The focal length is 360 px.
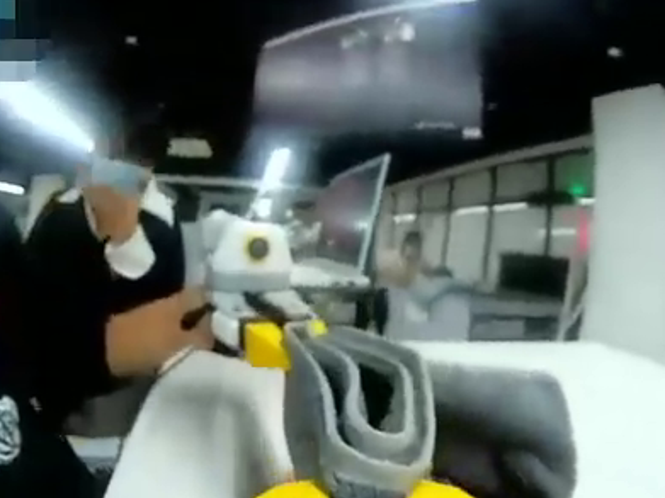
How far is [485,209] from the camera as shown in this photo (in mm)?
4559

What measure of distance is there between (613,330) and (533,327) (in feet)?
2.24

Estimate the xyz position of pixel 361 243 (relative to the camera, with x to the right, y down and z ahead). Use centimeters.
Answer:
(5.6, -1.0, 70.4)

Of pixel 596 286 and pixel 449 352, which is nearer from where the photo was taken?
pixel 449 352

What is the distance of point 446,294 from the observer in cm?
237.2

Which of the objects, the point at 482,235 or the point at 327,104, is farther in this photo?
the point at 482,235

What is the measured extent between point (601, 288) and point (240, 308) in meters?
2.89

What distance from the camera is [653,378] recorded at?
0.54 meters

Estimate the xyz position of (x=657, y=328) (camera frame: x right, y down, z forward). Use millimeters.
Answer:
(2272, 432, 1714)

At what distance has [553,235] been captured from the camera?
3.47 m

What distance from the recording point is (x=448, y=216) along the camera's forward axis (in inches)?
207.93

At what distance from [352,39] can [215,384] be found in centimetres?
78.3

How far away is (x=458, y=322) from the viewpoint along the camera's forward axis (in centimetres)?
224.6

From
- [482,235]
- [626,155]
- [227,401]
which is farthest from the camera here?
[482,235]

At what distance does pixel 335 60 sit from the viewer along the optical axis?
79.0cm

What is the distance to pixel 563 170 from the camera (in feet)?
11.04

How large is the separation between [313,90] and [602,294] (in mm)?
2630

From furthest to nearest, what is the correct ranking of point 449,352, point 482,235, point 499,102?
point 482,235 → point 499,102 → point 449,352

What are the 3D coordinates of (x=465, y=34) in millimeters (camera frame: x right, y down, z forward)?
(256, -456, 612)

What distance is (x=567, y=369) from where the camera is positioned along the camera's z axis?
61.8cm

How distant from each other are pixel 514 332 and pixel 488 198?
8.893ft

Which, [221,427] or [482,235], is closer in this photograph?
[221,427]

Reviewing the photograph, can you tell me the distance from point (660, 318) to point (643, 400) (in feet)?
7.03
